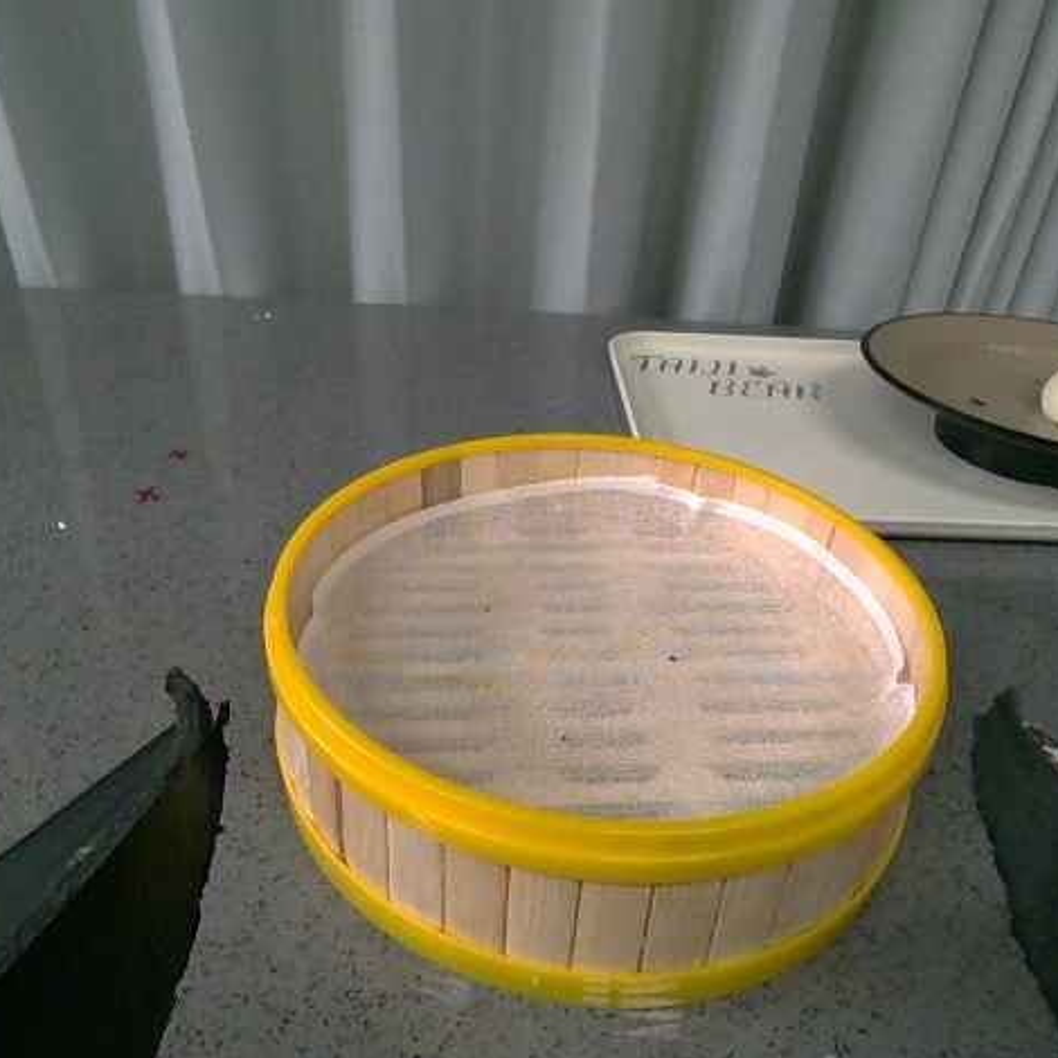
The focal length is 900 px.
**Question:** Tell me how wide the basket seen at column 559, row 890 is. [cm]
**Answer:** 18.6 cm

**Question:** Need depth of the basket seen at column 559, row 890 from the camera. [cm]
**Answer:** 21.6 cm

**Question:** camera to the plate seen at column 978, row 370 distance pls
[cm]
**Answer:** 58.3 cm

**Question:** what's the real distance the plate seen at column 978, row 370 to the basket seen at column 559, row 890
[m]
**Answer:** 0.511 m

